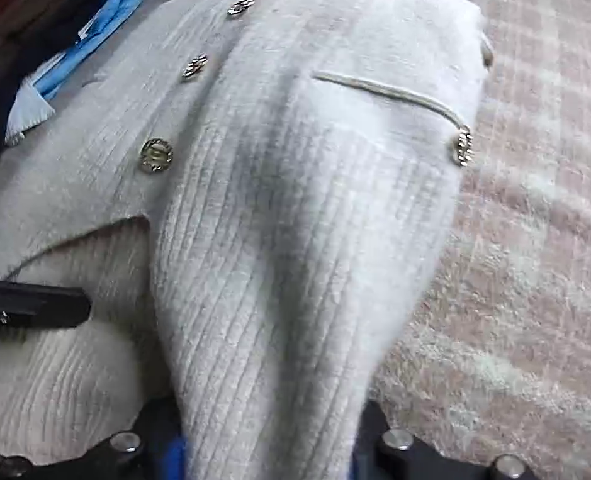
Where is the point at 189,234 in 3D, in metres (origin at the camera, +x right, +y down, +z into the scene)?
(-0.025, -0.001, 0.089)

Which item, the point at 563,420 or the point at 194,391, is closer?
the point at 194,391

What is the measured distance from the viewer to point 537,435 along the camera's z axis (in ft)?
0.404

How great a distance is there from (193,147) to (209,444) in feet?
0.235

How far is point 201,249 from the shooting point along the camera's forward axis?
8.8 cm

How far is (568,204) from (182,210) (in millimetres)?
178

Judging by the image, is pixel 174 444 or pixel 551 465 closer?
pixel 174 444

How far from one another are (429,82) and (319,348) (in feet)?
0.257

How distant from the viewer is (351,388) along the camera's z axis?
2.90 inches

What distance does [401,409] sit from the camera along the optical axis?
145mm

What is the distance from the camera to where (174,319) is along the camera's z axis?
8.4cm

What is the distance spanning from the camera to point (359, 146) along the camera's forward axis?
0.088m

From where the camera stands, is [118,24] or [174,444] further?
[118,24]

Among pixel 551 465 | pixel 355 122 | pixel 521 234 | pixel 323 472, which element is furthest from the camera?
pixel 521 234

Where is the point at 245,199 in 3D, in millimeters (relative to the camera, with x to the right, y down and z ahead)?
(-11, -9, 88)

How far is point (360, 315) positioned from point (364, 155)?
36 millimetres

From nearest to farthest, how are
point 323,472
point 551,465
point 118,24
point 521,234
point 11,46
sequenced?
point 323,472 < point 551,465 < point 521,234 < point 11,46 < point 118,24

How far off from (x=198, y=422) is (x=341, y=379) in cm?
3.2

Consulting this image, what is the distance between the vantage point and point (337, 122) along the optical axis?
0.088 m

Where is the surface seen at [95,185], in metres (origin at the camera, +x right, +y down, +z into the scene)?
(-0.065, -0.019, 0.116)

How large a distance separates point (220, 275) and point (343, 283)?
27 millimetres

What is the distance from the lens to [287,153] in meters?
0.087

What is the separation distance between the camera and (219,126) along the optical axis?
95 millimetres
